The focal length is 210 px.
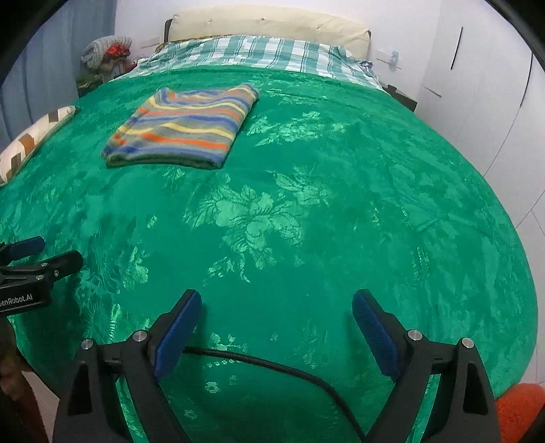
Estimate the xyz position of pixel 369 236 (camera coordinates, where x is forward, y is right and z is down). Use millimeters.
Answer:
(178, 87, 2)

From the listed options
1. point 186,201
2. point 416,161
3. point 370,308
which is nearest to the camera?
point 370,308

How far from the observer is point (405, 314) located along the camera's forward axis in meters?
0.133

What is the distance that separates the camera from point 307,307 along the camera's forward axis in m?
0.136

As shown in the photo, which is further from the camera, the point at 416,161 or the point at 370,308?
the point at 416,161

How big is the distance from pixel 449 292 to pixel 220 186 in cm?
25.1

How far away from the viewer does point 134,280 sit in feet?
0.429

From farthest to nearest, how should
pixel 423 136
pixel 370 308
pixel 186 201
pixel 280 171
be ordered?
pixel 423 136, pixel 280 171, pixel 186 201, pixel 370 308

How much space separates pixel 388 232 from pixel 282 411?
175mm

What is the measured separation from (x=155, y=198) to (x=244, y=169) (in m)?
0.099

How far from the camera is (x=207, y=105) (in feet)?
0.930

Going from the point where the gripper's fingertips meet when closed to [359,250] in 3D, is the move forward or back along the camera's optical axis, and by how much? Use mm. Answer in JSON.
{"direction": "forward", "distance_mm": 38}

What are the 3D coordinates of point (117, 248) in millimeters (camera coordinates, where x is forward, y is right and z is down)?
(145, -135, 12)

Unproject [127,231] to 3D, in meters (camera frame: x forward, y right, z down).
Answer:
(0.157, -0.131, -0.002)

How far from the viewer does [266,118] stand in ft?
1.022

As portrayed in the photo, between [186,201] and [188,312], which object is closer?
[188,312]

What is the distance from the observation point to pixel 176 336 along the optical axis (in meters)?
0.078

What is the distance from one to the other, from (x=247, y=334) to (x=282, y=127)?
0.284 metres

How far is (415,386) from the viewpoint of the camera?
40mm

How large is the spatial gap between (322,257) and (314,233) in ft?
0.075

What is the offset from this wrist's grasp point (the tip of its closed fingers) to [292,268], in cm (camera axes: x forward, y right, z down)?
(2.3, 1.2, -1.2)

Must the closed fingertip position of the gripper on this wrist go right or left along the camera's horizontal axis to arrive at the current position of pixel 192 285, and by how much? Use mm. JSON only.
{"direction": "left", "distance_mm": 58}

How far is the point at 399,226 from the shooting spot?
189mm

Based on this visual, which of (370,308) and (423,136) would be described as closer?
(370,308)

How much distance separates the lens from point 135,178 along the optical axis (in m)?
0.200

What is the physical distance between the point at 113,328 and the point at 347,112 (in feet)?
1.701

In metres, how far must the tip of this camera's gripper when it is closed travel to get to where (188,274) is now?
0.064
